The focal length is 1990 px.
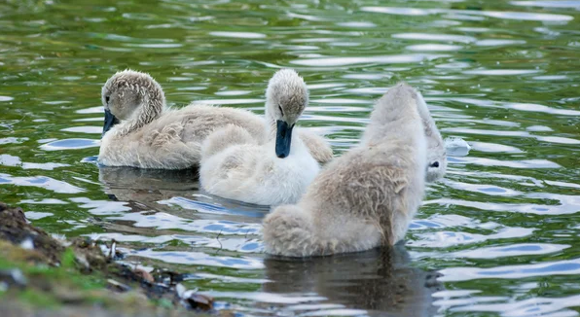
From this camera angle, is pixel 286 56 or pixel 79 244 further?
pixel 286 56

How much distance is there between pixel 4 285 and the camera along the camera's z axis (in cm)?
984

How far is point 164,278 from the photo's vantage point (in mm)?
13383

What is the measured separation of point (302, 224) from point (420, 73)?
13864 mm

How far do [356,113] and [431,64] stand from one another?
17.4 feet

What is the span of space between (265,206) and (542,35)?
15.4 meters

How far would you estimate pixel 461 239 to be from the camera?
50.0ft

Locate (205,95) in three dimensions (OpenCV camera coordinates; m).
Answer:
(-1.10, -0.82, 26.02)

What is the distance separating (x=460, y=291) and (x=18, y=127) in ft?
34.0

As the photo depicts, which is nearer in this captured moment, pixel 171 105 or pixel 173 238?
pixel 173 238

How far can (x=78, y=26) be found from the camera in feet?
110

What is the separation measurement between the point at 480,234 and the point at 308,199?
4.90 ft

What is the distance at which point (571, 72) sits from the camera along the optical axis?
27.8 m

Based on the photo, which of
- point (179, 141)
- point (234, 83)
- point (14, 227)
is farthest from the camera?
point (234, 83)

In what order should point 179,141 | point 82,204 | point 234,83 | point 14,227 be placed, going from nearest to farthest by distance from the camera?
point 14,227 < point 82,204 < point 179,141 < point 234,83

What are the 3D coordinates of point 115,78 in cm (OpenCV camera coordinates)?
(-194, -89, 2208)

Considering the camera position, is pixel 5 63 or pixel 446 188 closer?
pixel 446 188

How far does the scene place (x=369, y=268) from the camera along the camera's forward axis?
1403 centimetres

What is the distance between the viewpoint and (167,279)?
13368mm

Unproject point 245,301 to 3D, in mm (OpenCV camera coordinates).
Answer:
(-282, 915, 12680)

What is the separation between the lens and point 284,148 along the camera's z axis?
17.6m

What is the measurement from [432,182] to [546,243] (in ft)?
11.3

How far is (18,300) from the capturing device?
9.28m
